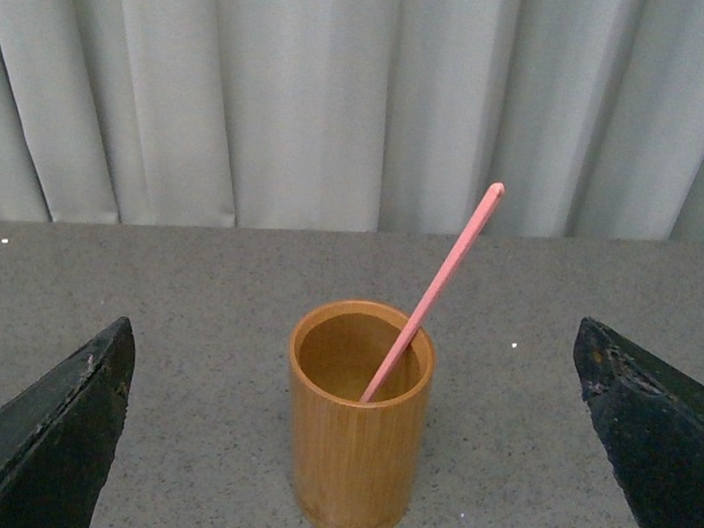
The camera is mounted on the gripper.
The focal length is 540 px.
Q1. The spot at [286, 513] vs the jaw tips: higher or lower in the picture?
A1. Lower

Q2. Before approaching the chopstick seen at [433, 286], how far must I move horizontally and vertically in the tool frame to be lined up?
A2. 6.7 cm to the right; 11.9 cm down

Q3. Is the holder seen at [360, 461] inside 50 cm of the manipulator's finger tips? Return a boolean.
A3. True

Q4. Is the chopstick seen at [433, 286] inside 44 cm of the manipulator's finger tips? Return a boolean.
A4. True

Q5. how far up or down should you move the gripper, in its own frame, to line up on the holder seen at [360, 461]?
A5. 19.8 cm down

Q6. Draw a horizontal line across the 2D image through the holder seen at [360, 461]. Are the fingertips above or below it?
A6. Above

